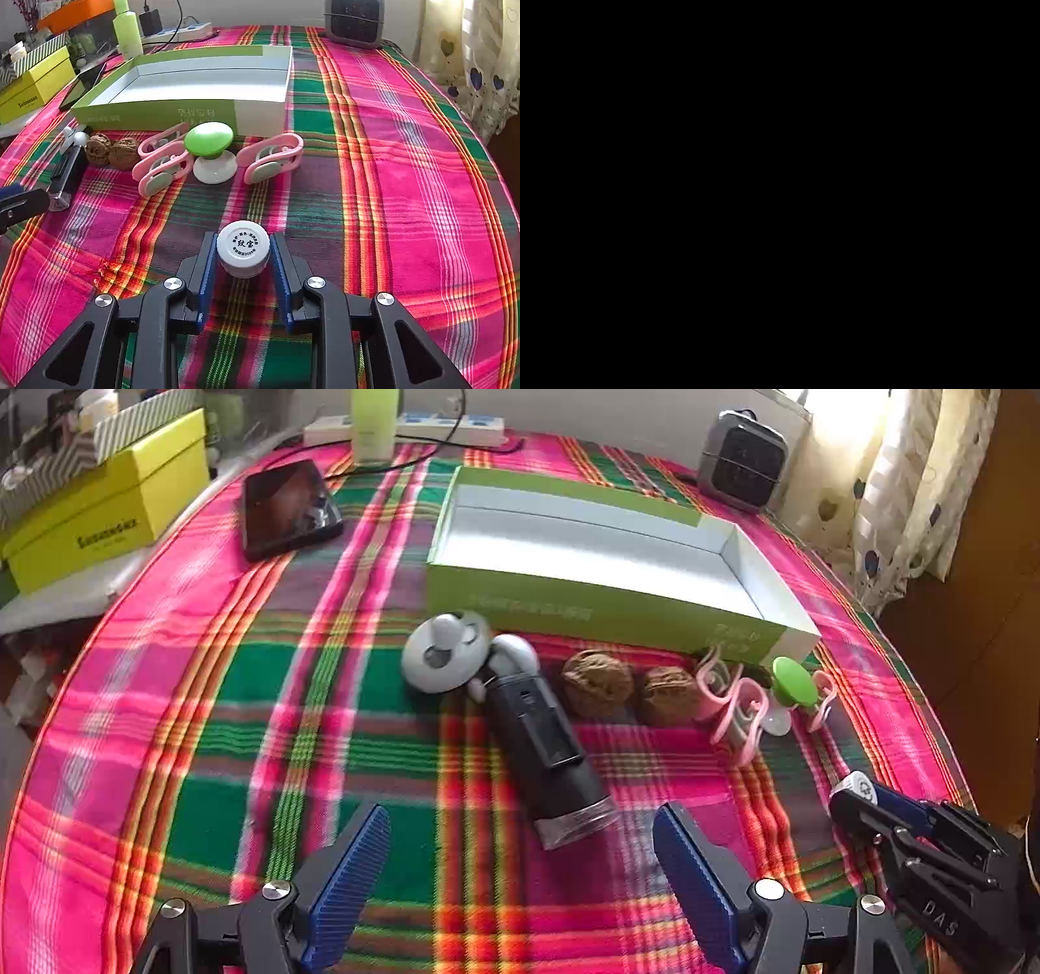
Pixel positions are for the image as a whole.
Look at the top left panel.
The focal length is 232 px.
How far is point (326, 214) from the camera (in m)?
0.14
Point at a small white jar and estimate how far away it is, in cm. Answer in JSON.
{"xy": [242, 247], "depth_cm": 11.0}
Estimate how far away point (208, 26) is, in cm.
45.2
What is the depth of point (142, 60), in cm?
29.9
